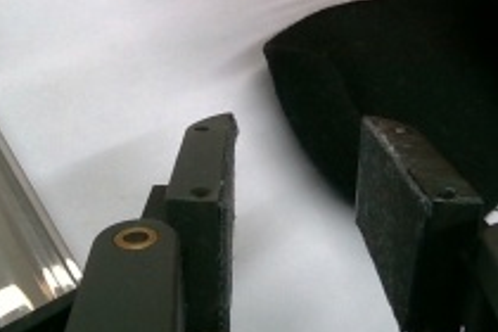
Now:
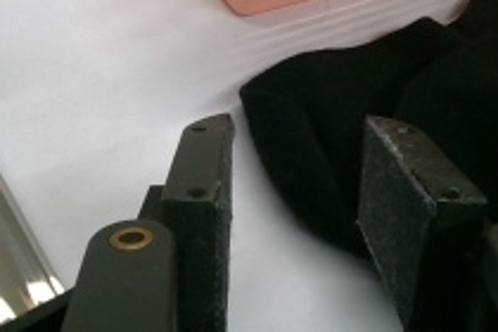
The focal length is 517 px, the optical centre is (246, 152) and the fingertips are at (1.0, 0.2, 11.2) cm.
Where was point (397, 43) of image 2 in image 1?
out of view
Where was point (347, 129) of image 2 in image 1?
[378, 89]
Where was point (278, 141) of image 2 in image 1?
[309, 101]
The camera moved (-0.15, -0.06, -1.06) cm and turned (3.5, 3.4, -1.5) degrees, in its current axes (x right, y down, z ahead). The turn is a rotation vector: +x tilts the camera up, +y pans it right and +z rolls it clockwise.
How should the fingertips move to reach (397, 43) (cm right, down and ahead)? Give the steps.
Match in image 1: out of view, so can't triangulate
Depth by eye ≈ 21.2 cm
Right of the camera = (x - centre x) * depth / focal length = (397 - 246) * 21.2 / 517 = 6.2 cm
Down from the camera = (y - centre y) * depth / focal length = (43 - 152) * 21.2 / 517 = -4.5 cm
Offset = (right, down, depth) - fingertips = (6.2, -4.5, 21.2) - (1.0, 0.2, 11.2) = (5.2, -4.7, 10.0) cm
Would closing now pinch that exact spot? no
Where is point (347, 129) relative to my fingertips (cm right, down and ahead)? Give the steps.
Match in image 1: (378, 89)
Lens distortion: small
Without the rotation = (378, 89) rotated by (-3.5, -3.4, 1.5) degrees = (346, 124)
Parallax in y = 124 - 129 = -5 px, too small to triangulate
Depth by eye ≈ 17.3 cm
Right of the camera = (x - centre x) * depth / focal length = (347 - 246) * 17.3 / 517 = 3.4 cm
Down from the camera = (y - centre y) * depth / focal length = (129 - 152) * 17.3 / 517 = -0.8 cm
Offset = (right, down, depth) - fingertips = (3.4, -0.8, 17.3) - (1.0, 0.2, 11.2) = (2.4, -1.0, 6.1) cm
Would closing now pinch that exact spot? no
